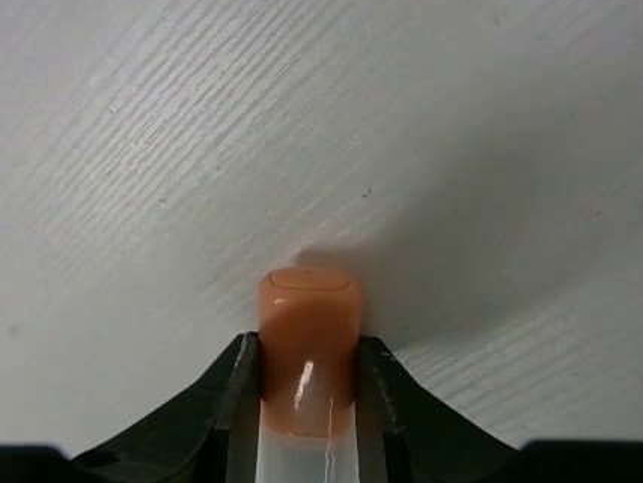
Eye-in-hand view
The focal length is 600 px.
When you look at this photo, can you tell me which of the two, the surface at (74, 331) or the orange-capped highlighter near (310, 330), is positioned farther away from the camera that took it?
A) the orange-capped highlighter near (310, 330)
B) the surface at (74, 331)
B
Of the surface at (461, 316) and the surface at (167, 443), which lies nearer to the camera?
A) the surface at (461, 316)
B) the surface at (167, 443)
B
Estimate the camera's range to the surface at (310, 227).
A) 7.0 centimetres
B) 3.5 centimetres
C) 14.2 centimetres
C
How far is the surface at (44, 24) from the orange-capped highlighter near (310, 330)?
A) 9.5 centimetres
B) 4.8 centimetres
A
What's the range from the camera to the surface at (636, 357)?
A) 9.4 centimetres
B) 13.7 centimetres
B
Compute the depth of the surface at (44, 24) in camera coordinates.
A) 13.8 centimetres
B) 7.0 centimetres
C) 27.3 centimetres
A
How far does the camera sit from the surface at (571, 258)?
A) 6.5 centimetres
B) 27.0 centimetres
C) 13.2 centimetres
C
